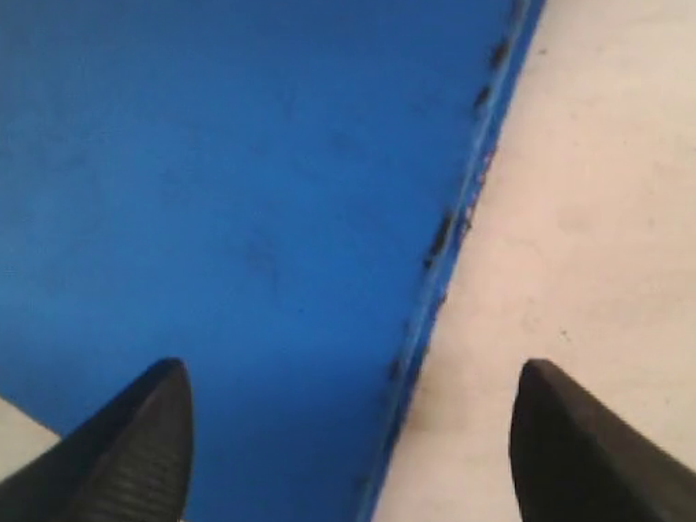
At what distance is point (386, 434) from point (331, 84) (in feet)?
0.243

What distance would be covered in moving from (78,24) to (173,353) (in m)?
0.089

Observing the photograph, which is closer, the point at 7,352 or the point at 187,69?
the point at 187,69

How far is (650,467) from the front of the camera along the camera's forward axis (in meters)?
0.084

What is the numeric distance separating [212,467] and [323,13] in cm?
10.7

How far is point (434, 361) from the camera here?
0.152 meters

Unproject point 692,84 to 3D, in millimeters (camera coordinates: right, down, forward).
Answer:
(62, -32, 121)

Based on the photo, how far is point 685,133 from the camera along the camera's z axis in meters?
0.123

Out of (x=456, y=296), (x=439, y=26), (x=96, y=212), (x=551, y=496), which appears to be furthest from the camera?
(x=96, y=212)

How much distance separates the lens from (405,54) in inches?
5.13

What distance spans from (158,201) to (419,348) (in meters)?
0.073

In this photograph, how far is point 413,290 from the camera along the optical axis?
135mm

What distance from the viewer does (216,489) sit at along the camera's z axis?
164mm

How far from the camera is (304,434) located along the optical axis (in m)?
0.150

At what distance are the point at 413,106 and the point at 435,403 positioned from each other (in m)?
0.066

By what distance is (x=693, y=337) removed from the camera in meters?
0.124

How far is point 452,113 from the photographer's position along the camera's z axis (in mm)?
126

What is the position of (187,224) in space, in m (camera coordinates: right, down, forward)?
(-0.038, -0.009, 0.161)

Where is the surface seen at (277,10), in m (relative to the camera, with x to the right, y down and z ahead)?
(-0.015, -0.054, 0.145)

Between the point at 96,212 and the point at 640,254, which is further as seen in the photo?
the point at 96,212

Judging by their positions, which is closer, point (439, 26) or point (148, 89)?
point (439, 26)

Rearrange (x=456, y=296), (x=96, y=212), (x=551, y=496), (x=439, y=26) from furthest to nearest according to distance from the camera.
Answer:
(x=96, y=212)
(x=456, y=296)
(x=439, y=26)
(x=551, y=496)

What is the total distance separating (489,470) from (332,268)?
55 mm
